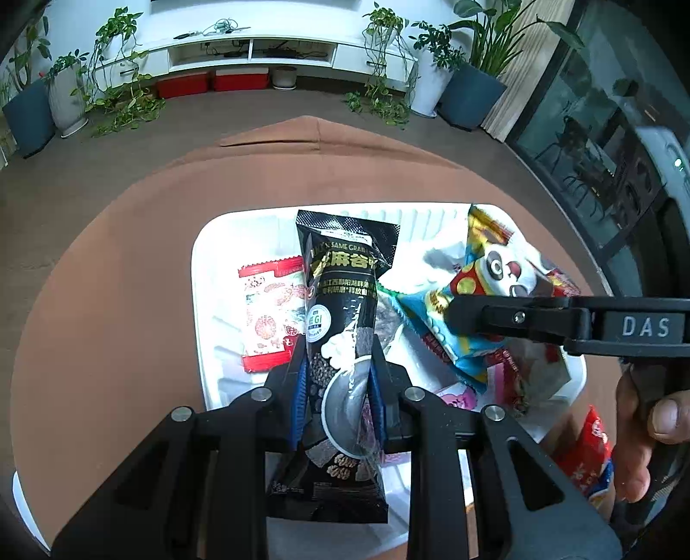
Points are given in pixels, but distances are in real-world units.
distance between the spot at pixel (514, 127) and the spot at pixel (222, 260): 278.0 centimetres
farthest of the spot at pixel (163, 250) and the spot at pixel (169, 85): The spot at pixel (169, 85)
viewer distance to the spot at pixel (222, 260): 14.4 centimetres
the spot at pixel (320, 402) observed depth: 9.2 centimetres
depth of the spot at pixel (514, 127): 178.1 centimetres
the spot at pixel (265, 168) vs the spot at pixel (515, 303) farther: The spot at pixel (265, 168)
